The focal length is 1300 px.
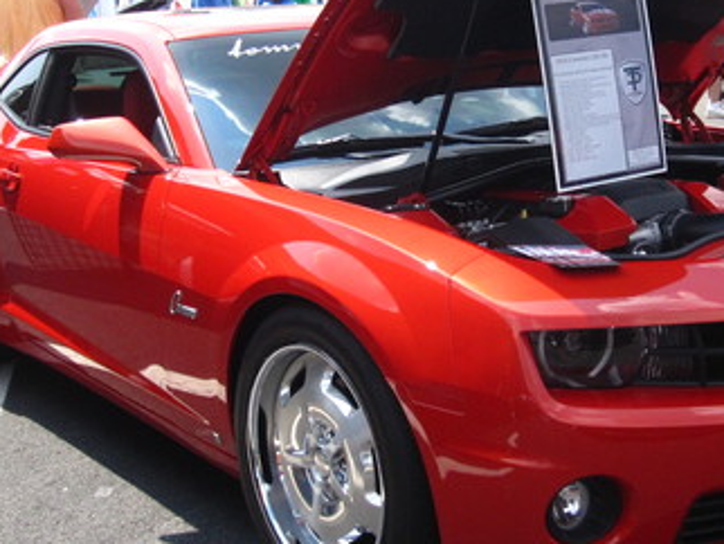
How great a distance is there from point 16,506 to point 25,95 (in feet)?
5.20

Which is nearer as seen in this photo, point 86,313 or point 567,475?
point 567,475

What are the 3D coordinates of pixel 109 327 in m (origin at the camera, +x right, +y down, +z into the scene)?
(-0.73, 0.16, 3.88)

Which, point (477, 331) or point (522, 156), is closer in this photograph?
point (477, 331)

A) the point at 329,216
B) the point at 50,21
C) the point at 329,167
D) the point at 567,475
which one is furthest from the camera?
the point at 50,21

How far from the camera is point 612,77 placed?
354 cm

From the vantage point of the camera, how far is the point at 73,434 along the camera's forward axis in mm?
4527

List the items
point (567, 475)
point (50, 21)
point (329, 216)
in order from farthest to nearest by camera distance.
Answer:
1. point (50, 21)
2. point (329, 216)
3. point (567, 475)

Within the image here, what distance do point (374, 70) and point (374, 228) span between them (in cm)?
68

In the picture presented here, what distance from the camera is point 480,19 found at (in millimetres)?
3559

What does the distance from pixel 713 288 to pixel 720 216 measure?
0.79 meters

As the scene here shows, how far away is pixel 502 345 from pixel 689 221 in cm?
103

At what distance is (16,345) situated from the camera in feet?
15.4

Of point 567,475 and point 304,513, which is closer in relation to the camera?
point 567,475

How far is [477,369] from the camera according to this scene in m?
2.54

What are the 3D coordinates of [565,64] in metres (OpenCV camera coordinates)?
(0.54, -0.55, 3.40)

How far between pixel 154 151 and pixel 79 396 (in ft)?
5.47

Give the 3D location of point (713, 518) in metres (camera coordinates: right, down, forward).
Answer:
(0.71, 0.50, 2.59)

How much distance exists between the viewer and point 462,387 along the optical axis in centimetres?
256

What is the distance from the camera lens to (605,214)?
3.32 metres

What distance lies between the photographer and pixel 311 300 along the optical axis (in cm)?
291

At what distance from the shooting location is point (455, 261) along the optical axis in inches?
105

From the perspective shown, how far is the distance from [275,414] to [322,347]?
1.18 ft
